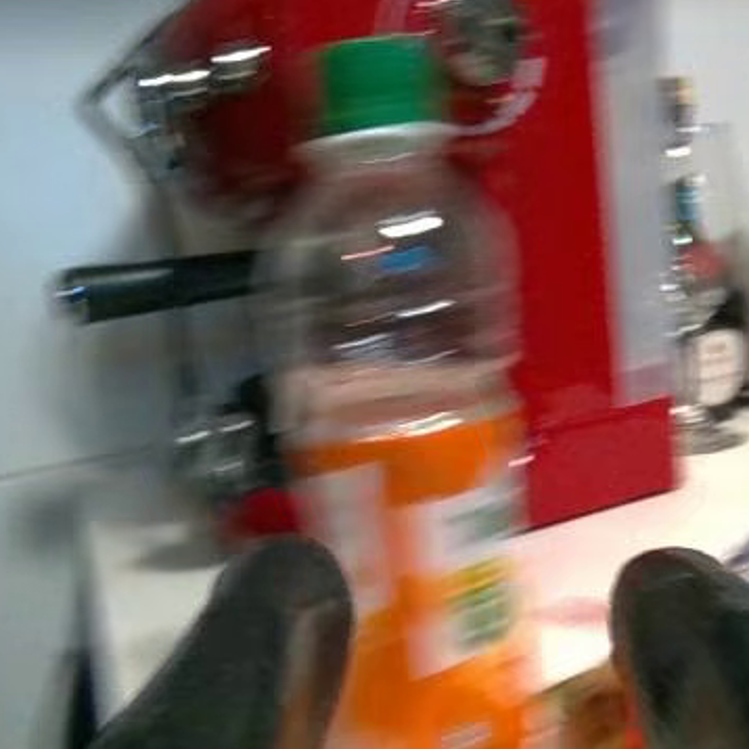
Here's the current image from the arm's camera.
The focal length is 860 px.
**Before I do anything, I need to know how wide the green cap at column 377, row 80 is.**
Looks like 19 mm.

